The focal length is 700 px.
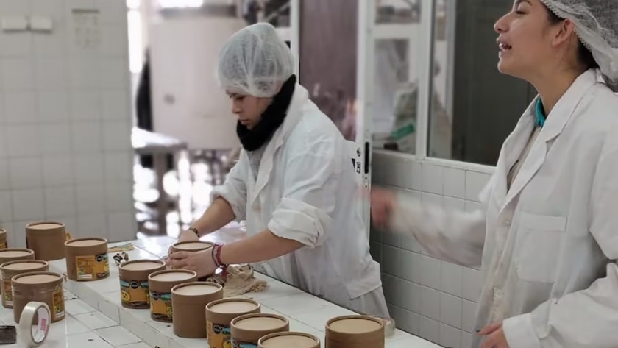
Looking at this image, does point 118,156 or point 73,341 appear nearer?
point 73,341

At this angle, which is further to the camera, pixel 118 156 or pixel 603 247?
pixel 118 156

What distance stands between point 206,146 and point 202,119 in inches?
10.3

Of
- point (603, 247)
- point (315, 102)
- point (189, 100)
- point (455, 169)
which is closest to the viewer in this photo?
point (603, 247)

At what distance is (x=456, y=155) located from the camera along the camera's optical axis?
3646mm

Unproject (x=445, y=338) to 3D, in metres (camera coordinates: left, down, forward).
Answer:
(-0.62, 0.75, 3.20)

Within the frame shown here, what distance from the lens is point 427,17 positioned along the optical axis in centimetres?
329

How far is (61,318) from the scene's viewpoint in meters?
1.73

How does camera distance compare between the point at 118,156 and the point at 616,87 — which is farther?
the point at 118,156

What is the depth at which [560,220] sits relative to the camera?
4.94 ft

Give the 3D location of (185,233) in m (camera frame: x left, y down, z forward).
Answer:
(0.40, 0.19, 2.24)

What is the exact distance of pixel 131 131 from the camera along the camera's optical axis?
3406 millimetres

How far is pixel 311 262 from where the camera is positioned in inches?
83.0

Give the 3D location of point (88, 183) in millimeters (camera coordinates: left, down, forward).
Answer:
(1053, 46, 3346)

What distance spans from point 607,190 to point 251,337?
2.52 feet

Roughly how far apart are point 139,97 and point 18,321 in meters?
5.12

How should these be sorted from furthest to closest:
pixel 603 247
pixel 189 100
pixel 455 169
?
1. pixel 189 100
2. pixel 455 169
3. pixel 603 247

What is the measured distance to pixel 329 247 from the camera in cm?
213

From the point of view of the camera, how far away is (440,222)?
6.16 ft

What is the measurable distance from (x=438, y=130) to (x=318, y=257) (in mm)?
1515

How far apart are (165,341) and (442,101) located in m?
2.40

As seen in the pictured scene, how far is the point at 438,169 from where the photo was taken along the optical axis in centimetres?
315

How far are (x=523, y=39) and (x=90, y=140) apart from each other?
91.5 inches
